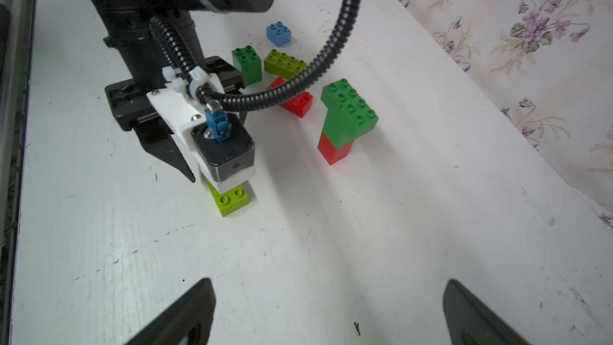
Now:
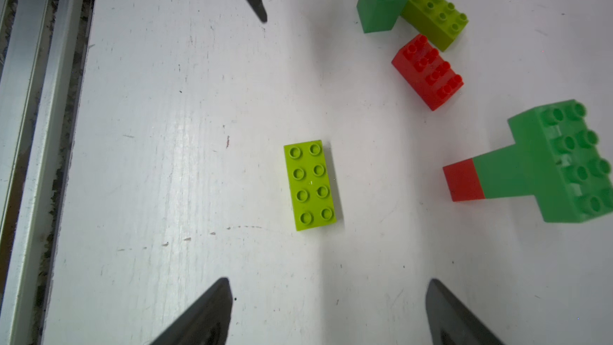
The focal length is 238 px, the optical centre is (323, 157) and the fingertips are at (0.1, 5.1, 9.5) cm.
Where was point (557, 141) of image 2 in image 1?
[337, 97]
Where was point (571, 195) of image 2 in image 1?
[352, 119]
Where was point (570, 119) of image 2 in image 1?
[343, 87]
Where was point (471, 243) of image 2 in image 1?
[349, 186]
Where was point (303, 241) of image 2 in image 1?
[229, 222]
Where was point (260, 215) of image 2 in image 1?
[192, 216]
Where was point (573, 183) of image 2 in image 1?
[351, 113]
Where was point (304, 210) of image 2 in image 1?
[221, 195]
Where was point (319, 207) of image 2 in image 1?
[232, 191]
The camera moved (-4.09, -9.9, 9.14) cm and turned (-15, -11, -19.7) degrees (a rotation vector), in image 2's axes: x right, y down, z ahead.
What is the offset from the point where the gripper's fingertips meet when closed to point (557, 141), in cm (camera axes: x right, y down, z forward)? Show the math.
Same point in image 1: (337, 97)
Lens distortion: small
Without the rotation = (337, 97) rotated by (15, 11, 19.7) degrees = (422, 40)
Parallax in x = 422 - 557 = -135 px
Pixels from centre = 422 - 323 = 99 px
Depth = (focal length * move right - pixels from centre * move ahead) / parallax = (238 * (-4.09) - 99 * 9.14) / (-135) = (-973.42 - 904.86) / (-135) = -1878.28 / (-135) = 13.9 cm
Right of the camera = (x - centre x) * depth / focal length = (557 - 323) * 13.9 / 238 = 13.7 cm
Down from the camera = (y - centre y) * depth / focal length = (141 - 157) * 13.9 / 238 = -0.9 cm
Offset = (right, down, depth) - fingertips = (13.7, -0.9, 13.9) - (0.1, 5.1, 9.5) = (13.6, -6.0, 4.4) cm
If I closed now, would that point be between the fingertips? no
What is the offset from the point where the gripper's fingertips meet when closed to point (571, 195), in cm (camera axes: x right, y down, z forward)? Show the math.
Same point in image 1: (352, 119)
Lens distortion: small
Without the rotation = (352, 119) rotated by (15, 11, 19.7) degrees = (428, 71)
Parallax in x = 428 - 571 = -143 px
Pixels from centre = 428 - 323 = 105 px
Depth = (focal length * move right - pixels from centre * move ahead) / parallax = (238 * (-4.09) - 105 * 9.14) / (-143) = (-973.42 - 959.7) / (-143) = -1933.12 / (-143) = 13.5 cm
Right of the camera ~ 14.2 cm
Down from the camera ~ 2.0 cm
Offset = (right, down, depth) - fingertips = (14.2, 2.0, 13.5) - (0.1, 5.1, 9.5) = (14.1, -3.1, 4.0) cm
If I closed now, would that point be between the fingertips? no
